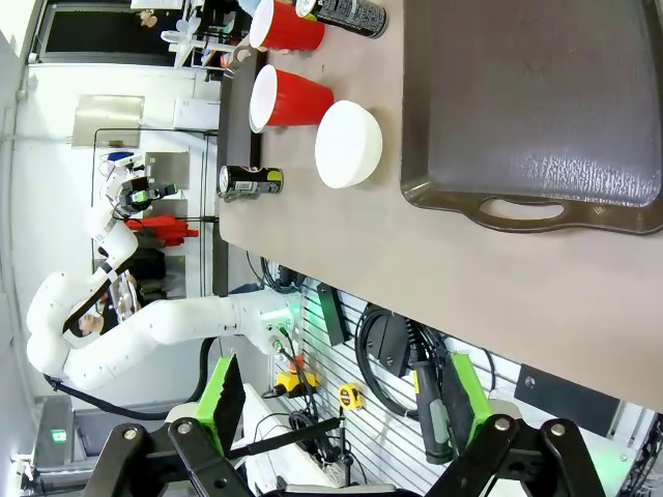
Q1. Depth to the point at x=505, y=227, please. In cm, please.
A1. about 28.7 cm

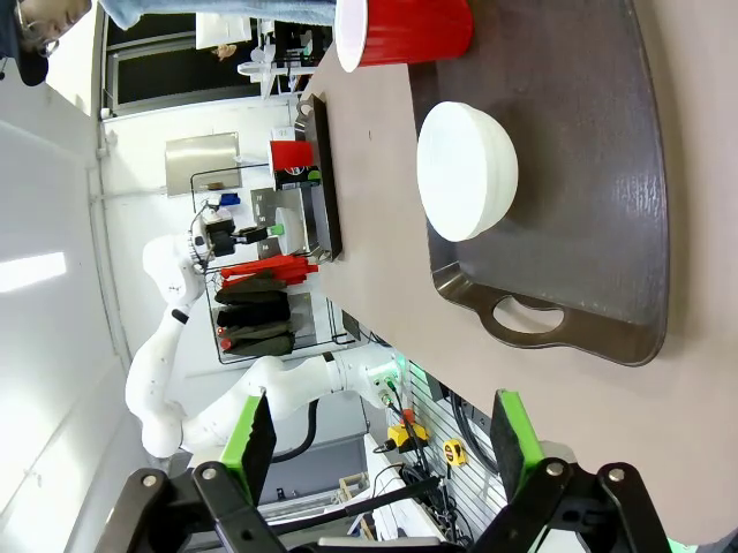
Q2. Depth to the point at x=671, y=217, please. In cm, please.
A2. about 19.4 cm

